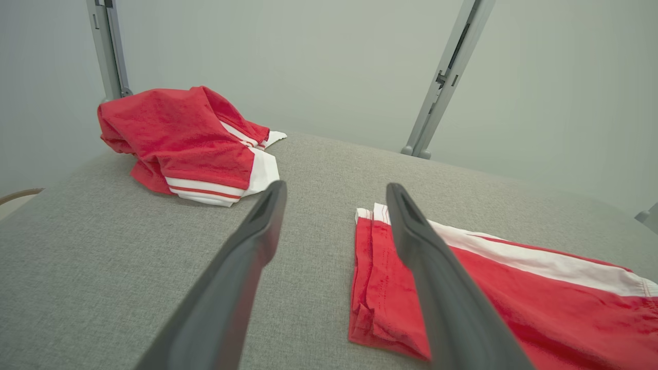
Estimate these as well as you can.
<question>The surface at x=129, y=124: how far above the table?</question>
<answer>roughly 70 mm</answer>
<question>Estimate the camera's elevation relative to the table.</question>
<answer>roughly 219 mm</answer>
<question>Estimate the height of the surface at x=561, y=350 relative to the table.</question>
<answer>roughly 20 mm</answer>
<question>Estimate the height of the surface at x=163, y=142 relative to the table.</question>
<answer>roughly 56 mm</answer>
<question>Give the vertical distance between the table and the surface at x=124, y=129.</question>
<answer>roughly 66 mm</answer>
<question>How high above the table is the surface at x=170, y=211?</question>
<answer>roughly 0 mm</answer>
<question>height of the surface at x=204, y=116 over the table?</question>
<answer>roughly 86 mm</answer>
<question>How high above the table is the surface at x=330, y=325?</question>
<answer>roughly 0 mm</answer>
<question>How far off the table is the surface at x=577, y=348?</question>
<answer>roughly 30 mm</answer>
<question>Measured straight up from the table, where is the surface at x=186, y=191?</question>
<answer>roughly 21 mm</answer>
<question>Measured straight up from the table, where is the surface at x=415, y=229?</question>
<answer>roughly 163 mm</answer>
